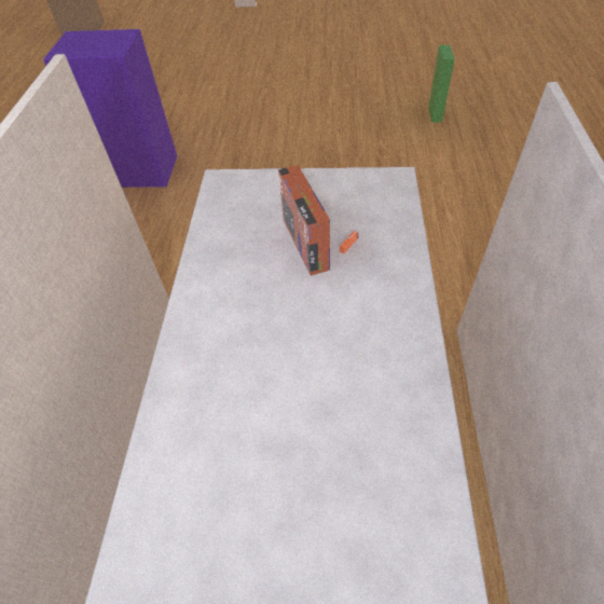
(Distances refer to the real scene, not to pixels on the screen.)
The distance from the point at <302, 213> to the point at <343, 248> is 0.149 meters.
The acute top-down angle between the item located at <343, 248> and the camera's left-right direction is 54°.
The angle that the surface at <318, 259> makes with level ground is 90°.
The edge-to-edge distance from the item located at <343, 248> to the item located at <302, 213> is 0.037 meters.
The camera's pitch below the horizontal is 52°.
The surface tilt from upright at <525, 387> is 0°.
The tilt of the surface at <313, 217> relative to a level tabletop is 1°.
